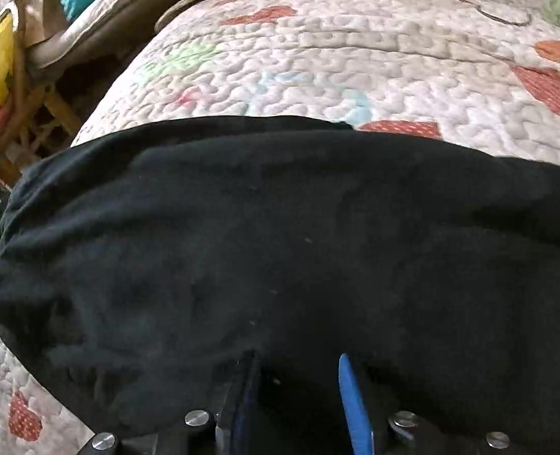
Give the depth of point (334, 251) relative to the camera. The depth is 13.9 centimeters.
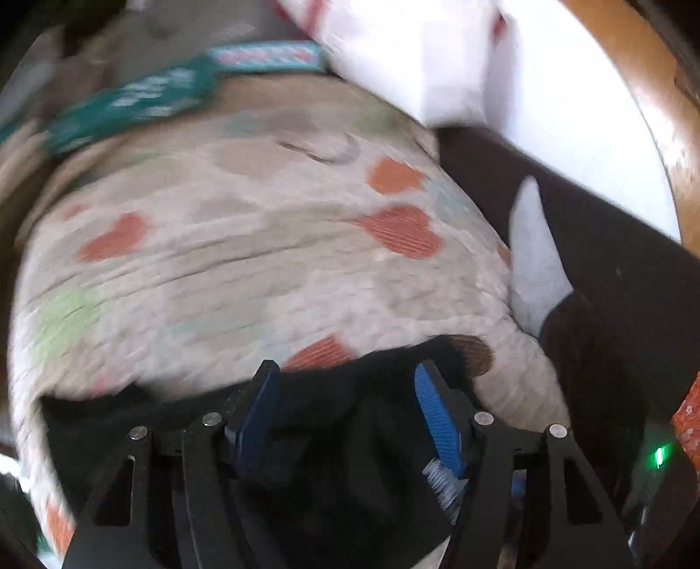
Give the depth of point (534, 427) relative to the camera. The depth is 20.3 centimeters.
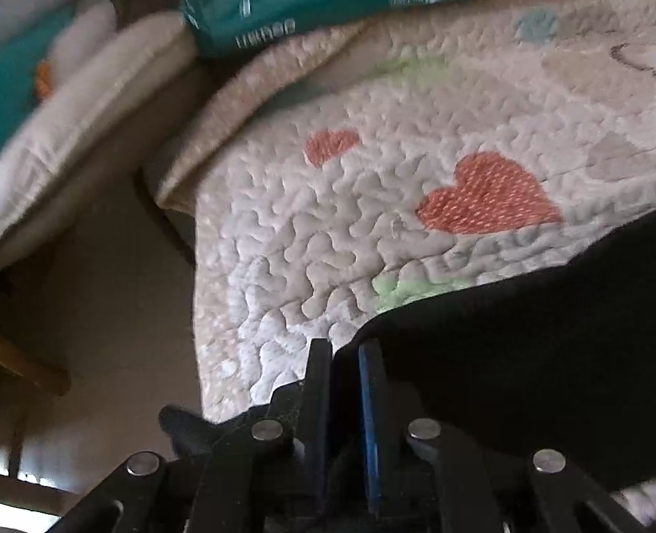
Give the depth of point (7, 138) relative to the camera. The depth is 33.1 centimeters.
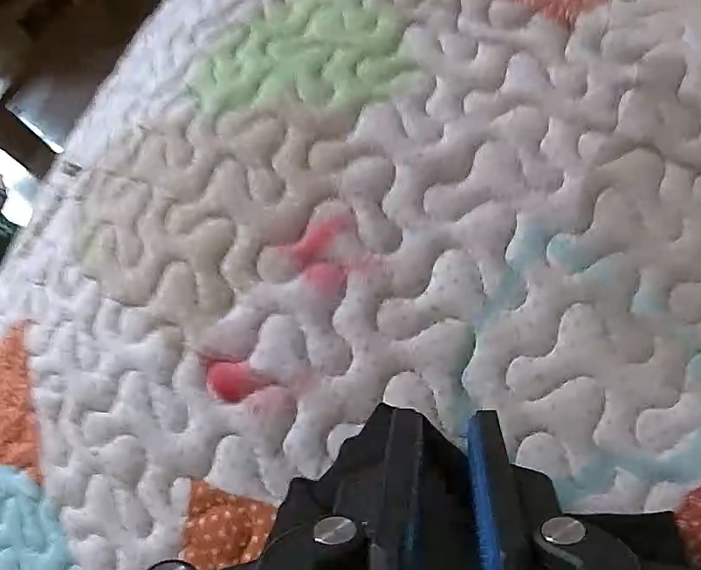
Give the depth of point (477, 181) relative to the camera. The depth is 18.5 centimeters.
